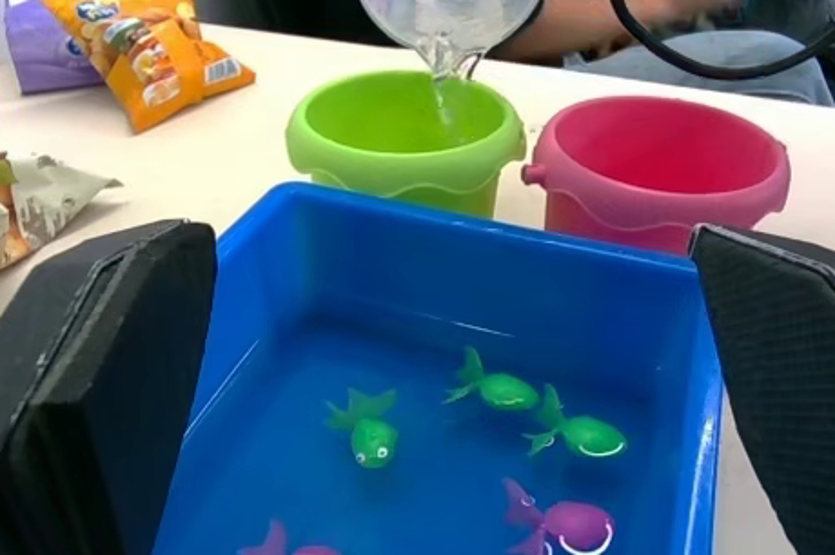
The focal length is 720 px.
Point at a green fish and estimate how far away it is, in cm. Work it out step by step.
Position in the image: (507, 392)
Edge pixels: (457, 375), (534, 405)
Size in the image = sqrt((534 - 457)**2 + (405 - 375)**2) = 83 px
Real size ~ 3.6 cm
Depth = focal length * real size / size in the image = 720 * 3.6 / 83 = 31.2 cm
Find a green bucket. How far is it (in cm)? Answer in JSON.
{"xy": [369, 133], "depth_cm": 40.4}
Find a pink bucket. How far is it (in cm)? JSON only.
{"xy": [636, 169], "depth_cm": 38.7}
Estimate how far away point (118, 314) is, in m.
0.07
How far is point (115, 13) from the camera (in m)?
0.60
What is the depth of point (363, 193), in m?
0.33
